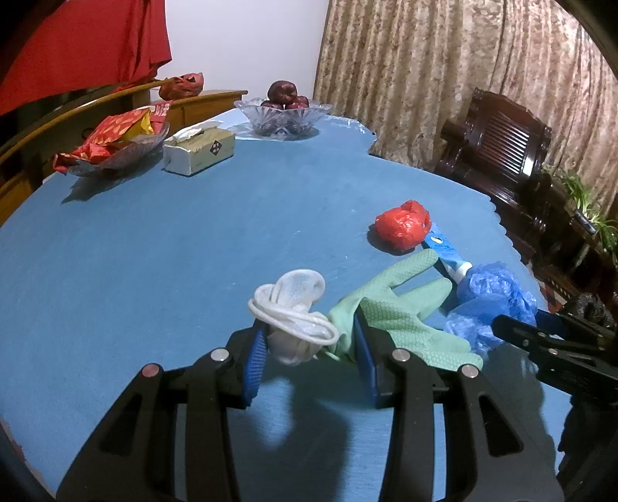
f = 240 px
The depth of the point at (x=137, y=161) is 35.9 cm.
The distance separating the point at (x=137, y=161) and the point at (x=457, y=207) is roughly 63.1 cm.
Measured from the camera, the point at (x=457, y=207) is 37.6 cm away.
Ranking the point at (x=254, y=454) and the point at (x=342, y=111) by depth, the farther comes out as the point at (x=342, y=111).
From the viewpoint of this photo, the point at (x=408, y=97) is 164.2 cm away.
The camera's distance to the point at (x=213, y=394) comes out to 5.6 cm.
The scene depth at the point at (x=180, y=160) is 34.0 cm.
